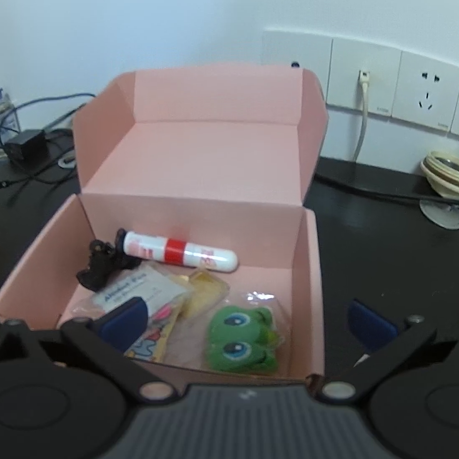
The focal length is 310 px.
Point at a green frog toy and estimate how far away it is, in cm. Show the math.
Pixel: (242, 337)
Opposite edges: (208, 338), (280, 341)
Apparent size = √((280 − 208)² + (341 − 338)²) = 72 px
Physical size ≈ 4.1 cm
Depth = focal length × physical size ÷ apparent size = 310 × 4.1 ÷ 72 = 17.7 cm
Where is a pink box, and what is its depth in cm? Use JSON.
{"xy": [207, 154], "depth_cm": 24.1}
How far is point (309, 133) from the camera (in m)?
0.22
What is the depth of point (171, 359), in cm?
16.1
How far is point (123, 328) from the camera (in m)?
0.10
